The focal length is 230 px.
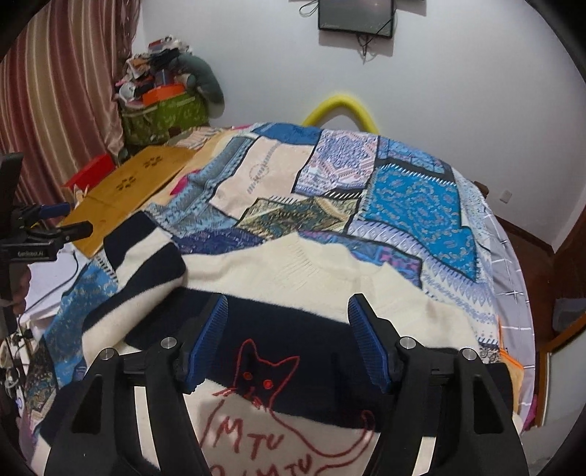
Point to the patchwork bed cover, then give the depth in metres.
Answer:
(410,197), 0.438 metres

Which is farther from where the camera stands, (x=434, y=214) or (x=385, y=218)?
(x=434, y=214)

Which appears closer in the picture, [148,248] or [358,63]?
[148,248]

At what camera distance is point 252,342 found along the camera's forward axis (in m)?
0.197

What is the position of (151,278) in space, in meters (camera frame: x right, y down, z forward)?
(-0.156, 0.041, 0.227)

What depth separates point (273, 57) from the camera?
1.040 metres

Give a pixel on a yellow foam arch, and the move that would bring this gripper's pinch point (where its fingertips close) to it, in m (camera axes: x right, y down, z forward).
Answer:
[340,101], offset (0.314, -0.863, 0.979)

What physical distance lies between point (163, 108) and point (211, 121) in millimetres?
505

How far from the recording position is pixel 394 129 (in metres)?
1.121

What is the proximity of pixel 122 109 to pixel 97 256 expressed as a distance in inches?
62.48

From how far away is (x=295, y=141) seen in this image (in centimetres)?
61.3

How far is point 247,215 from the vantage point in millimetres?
482

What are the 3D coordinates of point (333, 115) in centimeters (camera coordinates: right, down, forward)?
(28.8, -77.9, 120.7)

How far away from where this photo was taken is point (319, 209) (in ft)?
1.398

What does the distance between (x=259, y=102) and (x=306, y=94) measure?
0.335 metres

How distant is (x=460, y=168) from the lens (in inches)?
42.29

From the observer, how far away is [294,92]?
46.54 inches

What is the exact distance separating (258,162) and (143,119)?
1.252 meters

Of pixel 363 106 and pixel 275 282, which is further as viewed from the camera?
pixel 363 106
